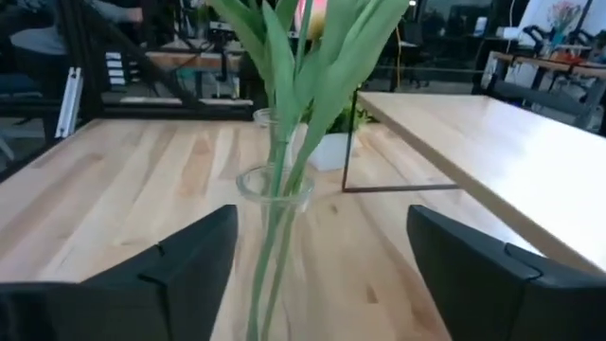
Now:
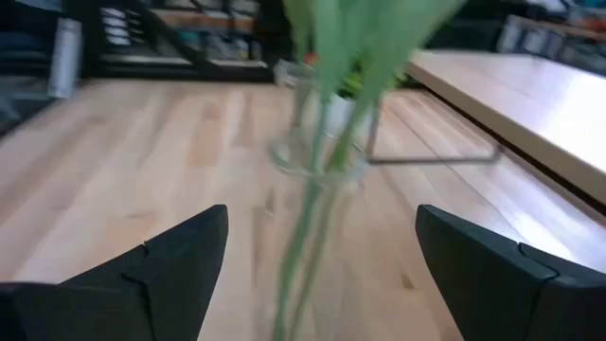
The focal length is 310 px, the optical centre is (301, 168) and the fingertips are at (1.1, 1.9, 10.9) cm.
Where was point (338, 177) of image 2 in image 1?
[294, 200]
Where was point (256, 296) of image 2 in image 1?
[234, 311]
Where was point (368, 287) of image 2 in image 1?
[336, 301]
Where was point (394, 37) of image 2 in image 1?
[329, 95]
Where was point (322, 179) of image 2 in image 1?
[282, 202]
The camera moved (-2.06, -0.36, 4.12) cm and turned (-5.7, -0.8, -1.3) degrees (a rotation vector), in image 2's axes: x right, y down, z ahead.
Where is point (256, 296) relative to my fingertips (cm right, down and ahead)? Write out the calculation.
In image 1: (234, 311)
Lens distortion: small
Without the rotation = (234, 311) rotated by (5.7, 0.8, 1.3) degrees = (238, 273)
Disparity in y = 273 - 296 = -23 px
Pixels from centre = 273 - 168 = 105 px
Depth = (focal length * move down - pixels from centre * move ahead) / disparity = (310 * (-0.36) - 105 * 4.12) / (-23) = (-111.6 - 432.6) / (-23) = -544.2 / (-23) = 23.7 cm
Right of the camera = (x - centre x) * depth / focal length = (256 - 301) * 23.7 / 310 = -3.4 cm
Down from the camera = (y - centre y) * depth / focal length = (296 - 168) * 23.7 / 310 = 9.8 cm
From the fingertips = (right, down, depth) - fingertips = (-3.4, 9.8, 23.7) - (1.1, 1.9, 10.9) = (-4.5, 7.9, 12.8) cm
Would the fingertips close on that exact spot? no
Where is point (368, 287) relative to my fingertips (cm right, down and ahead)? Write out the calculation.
In image 1: (336, 301)
Lens distortion: small
Without the rotation = (336, 301) rotated by (5.7, 0.8, 1.3) degrees = (336, 267)
Disparity in x = 336 - 368 = -32 px
Pixels from centre = 336 - 301 = 35 px
Depth = (focal length * move right - pixels from centre * move ahead) / disparity = (310 * (-2.06) - 35 * 4.12) / (-32) = (-638.6 - 144.2) / (-32) = -782.8 / (-32) = 24.5 cm
Right of the camera = (x - centre x) * depth / focal length = (368 - 301) * 24.5 / 310 = 5.3 cm
Down from the camera = (y - centre y) * depth / focal length = (287 - 168) * 24.5 / 310 = 9.4 cm
From the fingertips = (right, down, depth) - fingertips = (5.3, 9.4, 24.5) - (1.1, 1.9, 10.9) = (4.2, 7.5, 13.6) cm
Would the fingertips close on that exact spot? no
